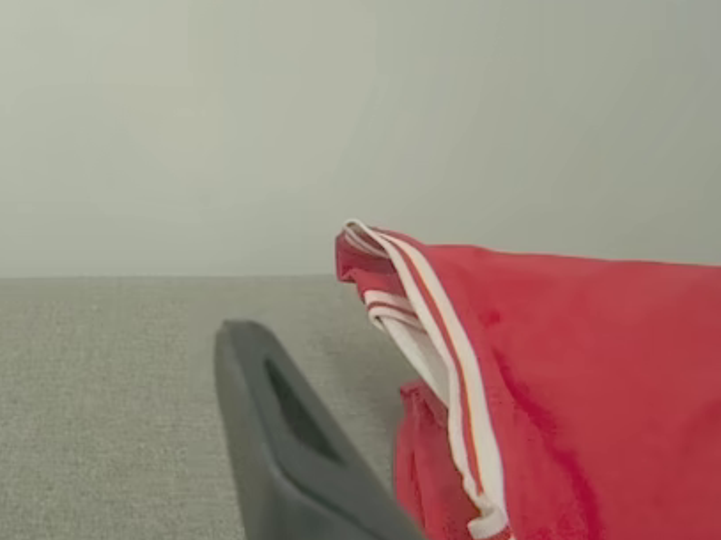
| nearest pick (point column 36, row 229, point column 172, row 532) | point column 172, row 532 |
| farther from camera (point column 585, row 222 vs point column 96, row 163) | point column 585, row 222 |
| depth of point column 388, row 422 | 35 centimeters |
